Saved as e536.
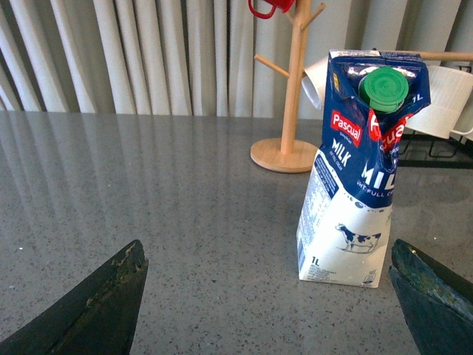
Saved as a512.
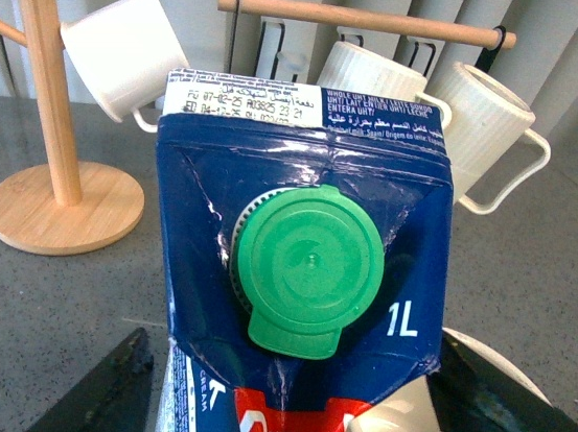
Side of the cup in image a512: left.
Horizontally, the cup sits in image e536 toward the right.
